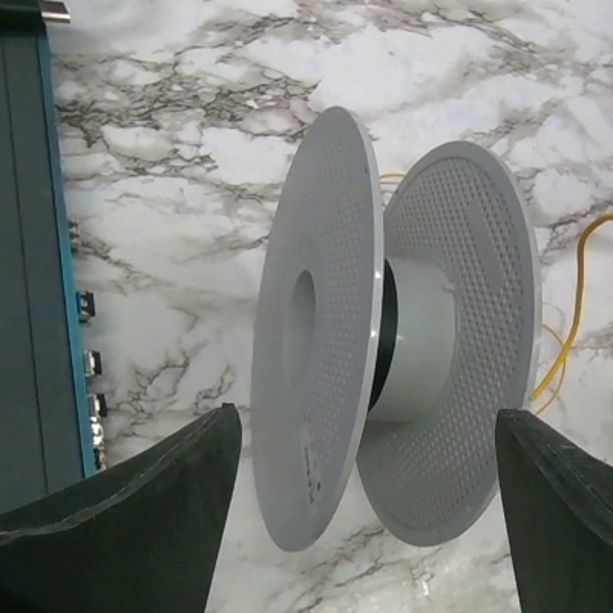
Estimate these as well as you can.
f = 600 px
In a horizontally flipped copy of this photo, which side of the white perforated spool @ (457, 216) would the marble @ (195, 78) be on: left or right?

Right.

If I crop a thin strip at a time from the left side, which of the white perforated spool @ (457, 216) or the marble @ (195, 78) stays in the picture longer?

The white perforated spool.

